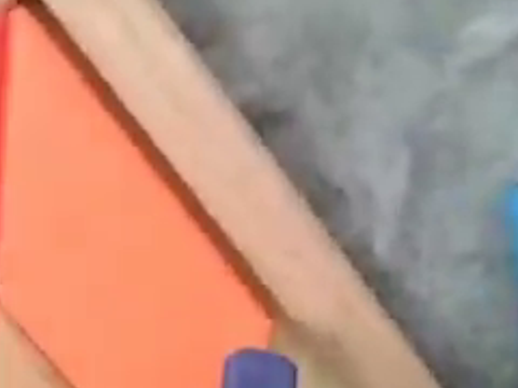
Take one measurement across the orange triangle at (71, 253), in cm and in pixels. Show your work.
Physical size ≈ 2.9 cm
Edge pixels: (2, 308), (172, 175)
Size in pixels = √((172 − 2)² + (308 − 175)²) = 216 px
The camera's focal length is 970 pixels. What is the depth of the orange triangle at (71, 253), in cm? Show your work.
Distance = focal length × physical size ÷ size in pixels = 970 × 2.9 ÷ 216 = 13.0 cm
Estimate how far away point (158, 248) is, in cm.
12.9
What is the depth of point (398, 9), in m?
0.124
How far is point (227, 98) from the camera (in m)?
0.126
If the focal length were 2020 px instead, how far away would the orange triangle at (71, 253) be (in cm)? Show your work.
Distance = focal length × physical size ÷ size in pixels = 2020 × 2.9 ÷ 216 = 27.1 cm
